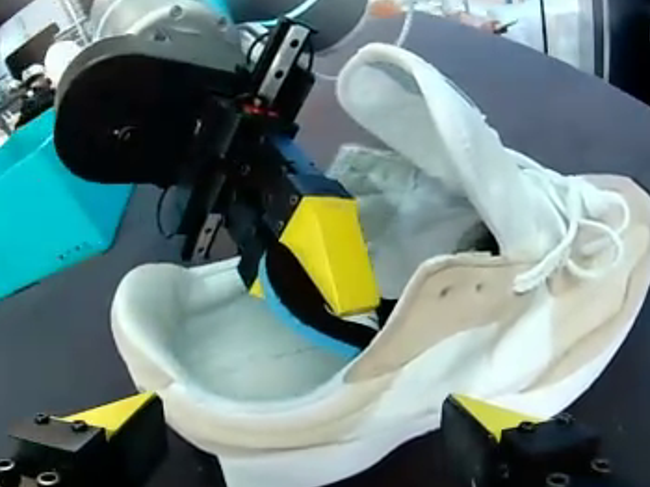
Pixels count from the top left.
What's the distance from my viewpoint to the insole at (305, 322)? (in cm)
The insole at (305, 322) sits about 13.5 centimetres away.

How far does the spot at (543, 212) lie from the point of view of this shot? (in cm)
It's roughly 12.2 centimetres from the lens.

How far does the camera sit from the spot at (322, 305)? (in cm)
Looks like 13.6 centimetres.

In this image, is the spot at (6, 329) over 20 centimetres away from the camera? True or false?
true

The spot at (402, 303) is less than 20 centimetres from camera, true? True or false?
true

